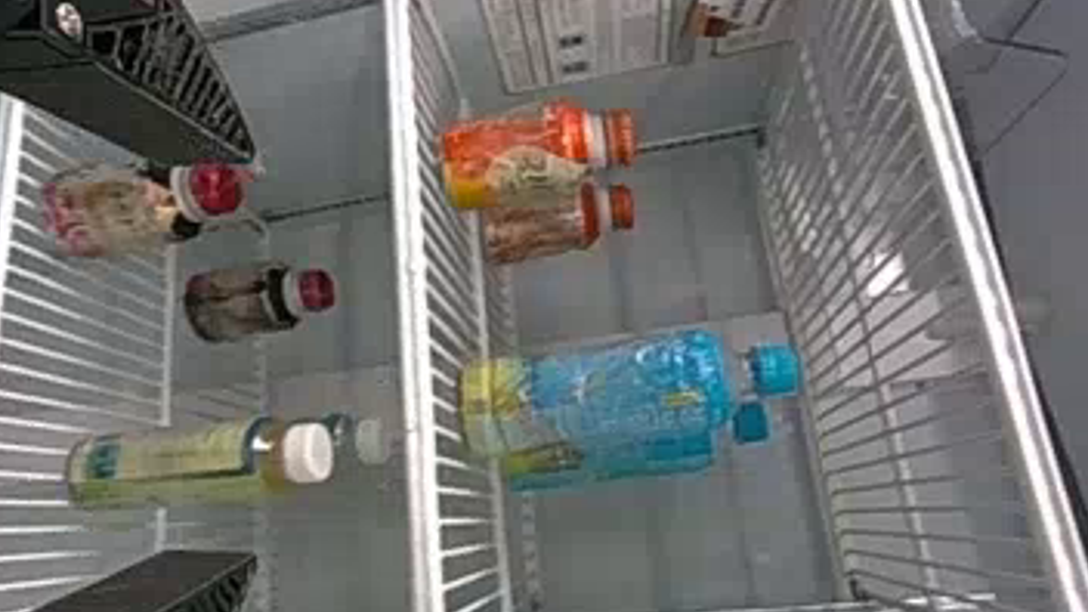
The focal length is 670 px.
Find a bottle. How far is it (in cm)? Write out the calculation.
Location: (248, 301)
Opposite edges: (186, 311), (333, 290)
Size in pixels = sqrt((333 - 186)^2 + (311 - 290)^2) = 148 px
Real size ≈ 13.3 cm
Distance = focal length * real size / size in pixels = 670 * 13.3 / 148 = 60.2 cm
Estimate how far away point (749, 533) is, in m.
0.632
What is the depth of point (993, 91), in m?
0.406
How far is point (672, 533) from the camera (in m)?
0.645
